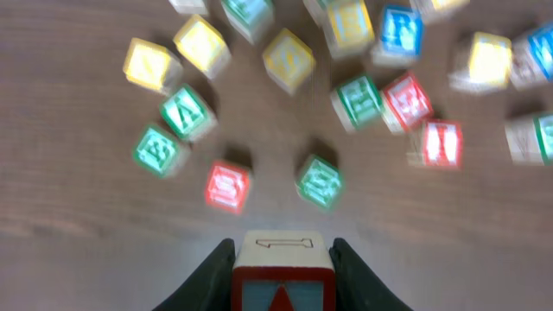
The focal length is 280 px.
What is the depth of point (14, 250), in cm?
26.1
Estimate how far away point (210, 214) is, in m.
0.26
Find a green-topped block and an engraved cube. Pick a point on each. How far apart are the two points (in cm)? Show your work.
Green-topped block: at (320, 184), depth ≈ 22.6 cm
Engraved cube: at (199, 40), depth ≈ 22.4 cm
Difference in the image plane ≈ 15.1 cm
Depth difference = 22.6 − 22.4 = 0.2 cm
Total distance = √(difference in the image plane² + depth difference²) = √(15.1² + 0.2²) = 15.1 cm
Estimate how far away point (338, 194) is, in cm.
25.5
